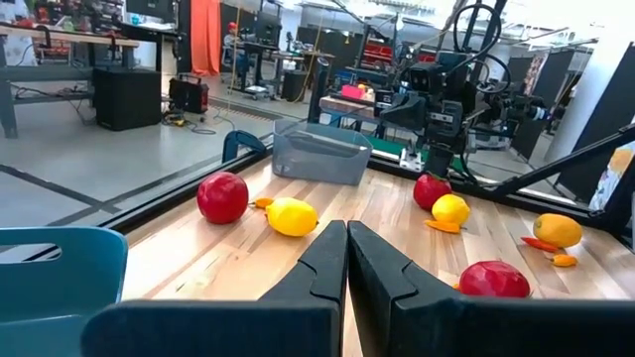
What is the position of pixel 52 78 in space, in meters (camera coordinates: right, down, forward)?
(-2.419, -0.928, 2.875)

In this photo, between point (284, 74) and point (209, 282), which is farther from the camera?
point (284, 74)

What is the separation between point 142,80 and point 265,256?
3.587m

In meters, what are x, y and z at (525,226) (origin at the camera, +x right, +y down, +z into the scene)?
(0.392, 0.086, 0.607)

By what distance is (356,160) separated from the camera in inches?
24.49

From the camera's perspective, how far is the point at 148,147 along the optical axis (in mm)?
2994

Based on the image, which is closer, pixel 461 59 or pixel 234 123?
pixel 461 59

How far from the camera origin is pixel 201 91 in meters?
3.977

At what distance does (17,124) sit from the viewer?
287.6 centimetres

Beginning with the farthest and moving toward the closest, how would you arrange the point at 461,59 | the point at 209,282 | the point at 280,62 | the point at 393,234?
1. the point at 280,62
2. the point at 461,59
3. the point at 393,234
4. the point at 209,282

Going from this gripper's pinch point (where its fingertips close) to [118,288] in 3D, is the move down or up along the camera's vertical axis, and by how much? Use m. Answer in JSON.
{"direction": "down", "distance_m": 0.061}

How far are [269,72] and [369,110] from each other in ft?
12.440

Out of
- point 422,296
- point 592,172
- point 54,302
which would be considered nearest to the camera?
point 422,296

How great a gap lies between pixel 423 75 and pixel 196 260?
0.472 metres

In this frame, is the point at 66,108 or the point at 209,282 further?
the point at 66,108

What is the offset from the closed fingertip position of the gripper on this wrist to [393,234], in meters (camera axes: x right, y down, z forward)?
(0.102, 0.062, 0.378)

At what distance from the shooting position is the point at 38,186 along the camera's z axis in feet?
6.704

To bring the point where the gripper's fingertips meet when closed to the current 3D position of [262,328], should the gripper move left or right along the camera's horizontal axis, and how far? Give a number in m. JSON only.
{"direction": "left", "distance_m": 0.016}

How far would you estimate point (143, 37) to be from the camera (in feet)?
11.754

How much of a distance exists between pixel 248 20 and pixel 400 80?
4771 mm

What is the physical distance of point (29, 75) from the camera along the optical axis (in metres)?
2.714

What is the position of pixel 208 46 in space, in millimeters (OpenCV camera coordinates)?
(-1557, -1904, 4499)

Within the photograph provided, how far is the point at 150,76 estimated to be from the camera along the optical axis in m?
3.357

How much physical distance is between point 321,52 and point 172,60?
211.9 centimetres

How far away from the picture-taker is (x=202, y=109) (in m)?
4.057

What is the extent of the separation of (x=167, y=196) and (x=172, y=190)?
16mm

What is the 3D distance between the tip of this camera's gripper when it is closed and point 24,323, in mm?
283
